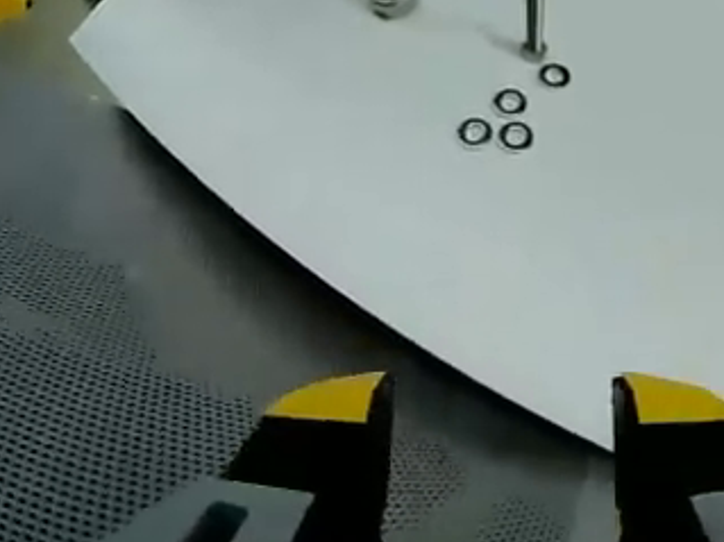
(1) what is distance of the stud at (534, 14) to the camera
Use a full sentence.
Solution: Measured from the camera, the stud at (534, 14) is 22.1 centimeters away.
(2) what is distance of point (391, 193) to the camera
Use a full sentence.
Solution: Measured from the camera, point (391, 193) is 25.6 centimeters away.
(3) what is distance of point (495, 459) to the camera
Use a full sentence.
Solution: Measured from the camera, point (495, 459) is 20.5 centimeters away.
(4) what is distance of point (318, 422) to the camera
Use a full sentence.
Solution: Measured from the camera, point (318, 422) is 9.4 centimeters away.
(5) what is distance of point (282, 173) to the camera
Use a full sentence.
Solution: Measured from the camera, point (282, 173) is 28.1 centimeters away.
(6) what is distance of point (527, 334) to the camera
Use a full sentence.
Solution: Measured from the camera, point (527, 334) is 21.6 centimeters away.
